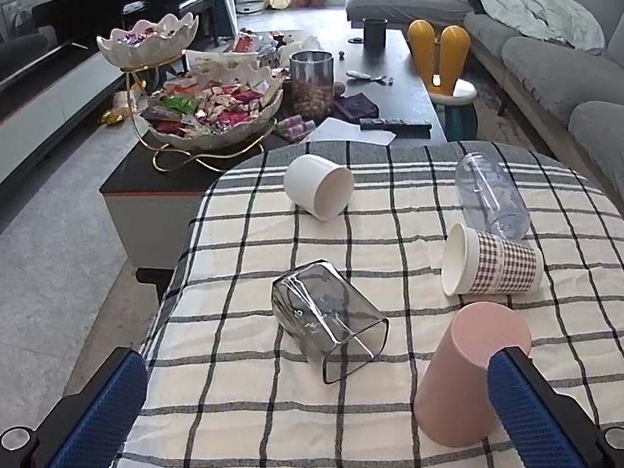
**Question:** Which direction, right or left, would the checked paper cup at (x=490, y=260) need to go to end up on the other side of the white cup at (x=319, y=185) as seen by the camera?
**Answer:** left

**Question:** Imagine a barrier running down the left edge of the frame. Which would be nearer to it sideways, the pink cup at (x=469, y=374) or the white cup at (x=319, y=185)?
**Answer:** the white cup

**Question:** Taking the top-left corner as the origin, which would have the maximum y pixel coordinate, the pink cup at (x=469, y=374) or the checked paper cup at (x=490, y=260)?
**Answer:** the pink cup

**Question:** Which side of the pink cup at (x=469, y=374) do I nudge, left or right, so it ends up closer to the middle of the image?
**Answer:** right

